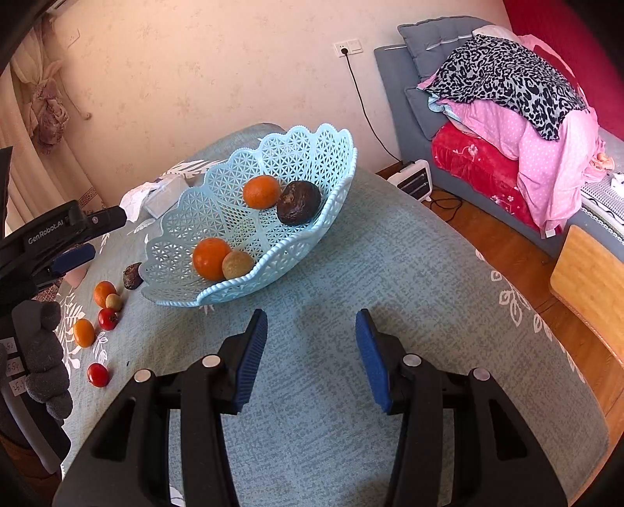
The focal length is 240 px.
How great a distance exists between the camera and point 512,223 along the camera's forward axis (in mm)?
846

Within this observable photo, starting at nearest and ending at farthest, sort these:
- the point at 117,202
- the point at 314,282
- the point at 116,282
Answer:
the point at 314,282, the point at 116,282, the point at 117,202

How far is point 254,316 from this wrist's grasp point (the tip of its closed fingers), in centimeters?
3.5

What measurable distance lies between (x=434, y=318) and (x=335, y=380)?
6.0 cm

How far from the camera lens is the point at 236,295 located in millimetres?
131

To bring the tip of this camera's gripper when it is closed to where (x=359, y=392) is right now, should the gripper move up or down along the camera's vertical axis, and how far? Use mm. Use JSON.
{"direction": "down", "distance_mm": 28}

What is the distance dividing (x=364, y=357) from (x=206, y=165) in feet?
1.727

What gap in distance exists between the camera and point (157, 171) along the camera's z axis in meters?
0.962

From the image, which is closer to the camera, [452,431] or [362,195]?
[452,431]

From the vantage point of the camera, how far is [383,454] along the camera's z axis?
7.2 cm

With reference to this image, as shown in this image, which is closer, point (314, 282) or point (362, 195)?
point (314, 282)

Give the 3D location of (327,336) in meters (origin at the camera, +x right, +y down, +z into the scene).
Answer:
(0.010, 0.045, 0.128)

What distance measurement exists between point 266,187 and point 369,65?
54.16 inches

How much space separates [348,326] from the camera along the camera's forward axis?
5.00 inches

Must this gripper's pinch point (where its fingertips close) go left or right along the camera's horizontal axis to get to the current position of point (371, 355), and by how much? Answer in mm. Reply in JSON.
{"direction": "right", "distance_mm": 23}

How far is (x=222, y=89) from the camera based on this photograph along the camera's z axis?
880 millimetres

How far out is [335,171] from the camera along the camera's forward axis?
19.6 centimetres

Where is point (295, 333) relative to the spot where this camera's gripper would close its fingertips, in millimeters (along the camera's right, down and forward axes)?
(-10, 10, 10)

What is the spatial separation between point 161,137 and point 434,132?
4.682 ft

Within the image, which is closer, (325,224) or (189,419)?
(189,419)

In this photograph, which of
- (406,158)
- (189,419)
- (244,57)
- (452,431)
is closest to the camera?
(189,419)

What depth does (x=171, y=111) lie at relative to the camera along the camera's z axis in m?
0.836

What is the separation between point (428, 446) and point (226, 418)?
0.116 metres

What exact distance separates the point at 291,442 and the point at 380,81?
1594 millimetres

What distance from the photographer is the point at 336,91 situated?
1.082 m

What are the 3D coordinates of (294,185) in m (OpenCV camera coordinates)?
(-0.012, -0.059, 0.195)

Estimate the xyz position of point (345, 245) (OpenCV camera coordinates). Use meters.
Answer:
(0.026, -0.007, 0.170)
